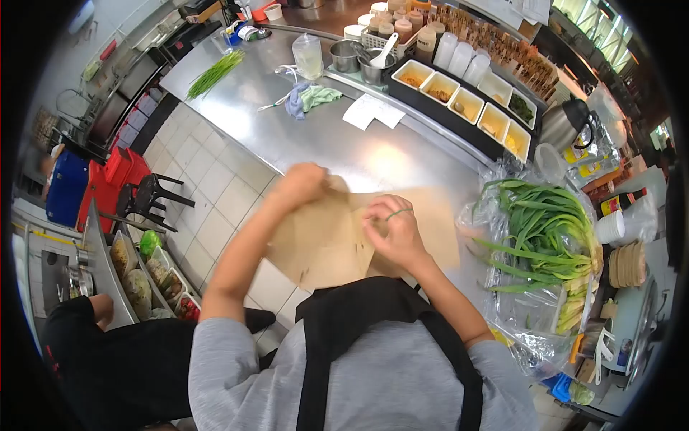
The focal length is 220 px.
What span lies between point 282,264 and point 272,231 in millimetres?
120

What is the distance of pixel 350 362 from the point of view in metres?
0.221

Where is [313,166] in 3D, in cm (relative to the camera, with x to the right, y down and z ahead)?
(-6.0, -8.7, 38.1)

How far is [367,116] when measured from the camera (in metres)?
0.586

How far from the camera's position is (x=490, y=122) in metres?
0.534

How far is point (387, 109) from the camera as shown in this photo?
0.594 metres

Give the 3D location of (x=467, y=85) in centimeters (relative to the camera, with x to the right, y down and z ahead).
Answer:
(36.5, -39.8, 51.3)

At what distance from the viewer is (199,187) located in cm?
162.1

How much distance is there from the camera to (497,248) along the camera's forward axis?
466mm

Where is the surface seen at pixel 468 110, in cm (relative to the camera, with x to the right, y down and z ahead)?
(37.0, -32.4, 55.0)

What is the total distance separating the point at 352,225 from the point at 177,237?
1875 millimetres

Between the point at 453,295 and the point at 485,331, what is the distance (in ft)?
0.349

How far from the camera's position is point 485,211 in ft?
1.489

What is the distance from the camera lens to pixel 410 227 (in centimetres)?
32.6

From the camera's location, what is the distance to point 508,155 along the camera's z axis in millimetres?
438
